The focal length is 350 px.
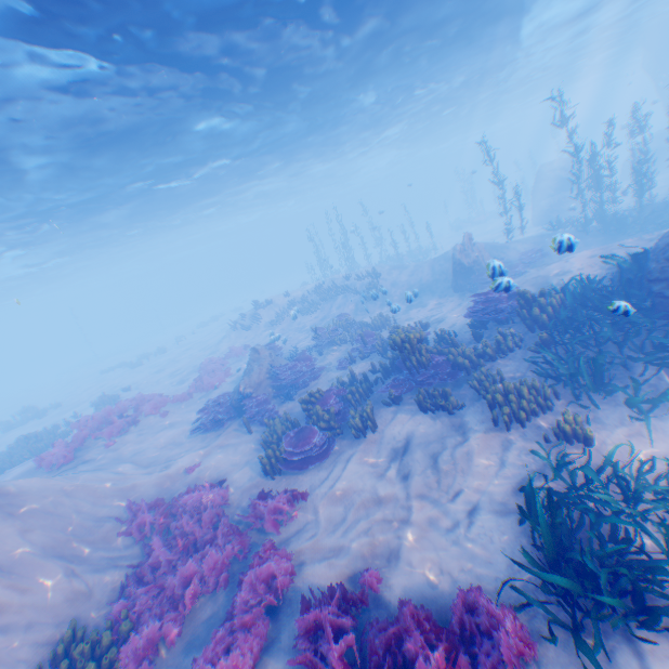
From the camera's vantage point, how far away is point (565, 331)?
29.2 ft

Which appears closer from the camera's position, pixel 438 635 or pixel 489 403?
pixel 438 635

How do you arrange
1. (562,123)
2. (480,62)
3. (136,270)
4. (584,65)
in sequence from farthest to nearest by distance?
(136,270), (584,65), (480,62), (562,123)

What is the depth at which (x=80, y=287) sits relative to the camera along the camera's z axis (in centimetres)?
7038

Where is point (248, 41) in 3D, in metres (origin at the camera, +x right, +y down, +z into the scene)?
(-3.06, -10.40, 12.18)

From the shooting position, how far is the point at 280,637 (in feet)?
18.7

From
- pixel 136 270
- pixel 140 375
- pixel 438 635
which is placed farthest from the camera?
pixel 136 270

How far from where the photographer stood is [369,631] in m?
4.99

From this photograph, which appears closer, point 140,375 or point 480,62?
point 480,62

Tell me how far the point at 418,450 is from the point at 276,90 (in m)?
17.5

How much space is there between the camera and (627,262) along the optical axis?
1021cm

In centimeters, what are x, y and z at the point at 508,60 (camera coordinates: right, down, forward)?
(1295, -2048, 2574)

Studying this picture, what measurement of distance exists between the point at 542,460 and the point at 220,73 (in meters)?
16.7

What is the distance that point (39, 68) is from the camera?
985cm

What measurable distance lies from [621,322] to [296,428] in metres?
8.98

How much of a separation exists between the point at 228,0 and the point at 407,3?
7687mm

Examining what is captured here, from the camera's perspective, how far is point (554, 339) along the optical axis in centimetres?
893

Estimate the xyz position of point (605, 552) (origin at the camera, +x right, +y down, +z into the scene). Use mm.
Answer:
(3655, 2941, 4725)

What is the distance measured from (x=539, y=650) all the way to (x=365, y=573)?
2593 mm

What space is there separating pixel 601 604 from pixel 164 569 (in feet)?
26.2

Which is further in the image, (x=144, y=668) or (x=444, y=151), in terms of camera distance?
(x=444, y=151)

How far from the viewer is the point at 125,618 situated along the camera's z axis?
6533 millimetres

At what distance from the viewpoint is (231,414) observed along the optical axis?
1406cm
